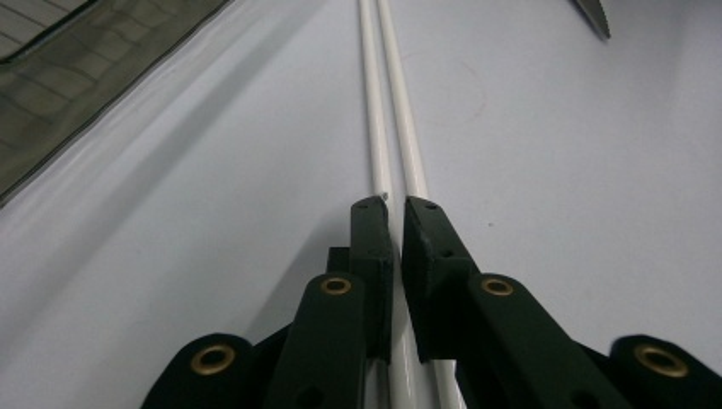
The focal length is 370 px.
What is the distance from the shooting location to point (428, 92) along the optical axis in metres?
0.147

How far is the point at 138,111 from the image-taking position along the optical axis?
0.414ft

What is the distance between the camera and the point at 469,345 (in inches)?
2.66

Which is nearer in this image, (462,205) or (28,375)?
(28,375)

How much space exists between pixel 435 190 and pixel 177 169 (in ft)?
0.272

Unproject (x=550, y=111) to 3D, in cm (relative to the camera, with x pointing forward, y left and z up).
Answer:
(15.1, -7.9, 3.8)

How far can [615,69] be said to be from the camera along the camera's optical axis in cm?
16.8

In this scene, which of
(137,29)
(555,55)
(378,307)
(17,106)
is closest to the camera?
(378,307)

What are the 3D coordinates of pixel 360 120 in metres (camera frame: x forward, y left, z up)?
(0.134, 0.000, 0.030)

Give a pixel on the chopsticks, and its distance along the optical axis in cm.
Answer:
(401, 109), 13.9 cm

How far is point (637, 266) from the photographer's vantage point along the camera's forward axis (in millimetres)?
124

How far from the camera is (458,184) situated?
0.424 feet

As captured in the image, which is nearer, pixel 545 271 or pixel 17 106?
pixel 17 106

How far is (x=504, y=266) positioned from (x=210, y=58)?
130 millimetres

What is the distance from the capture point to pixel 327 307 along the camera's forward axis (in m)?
0.063

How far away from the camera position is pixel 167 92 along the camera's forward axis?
0.131 metres

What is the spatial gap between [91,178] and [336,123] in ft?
0.265

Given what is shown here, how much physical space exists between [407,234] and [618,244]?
86 mm
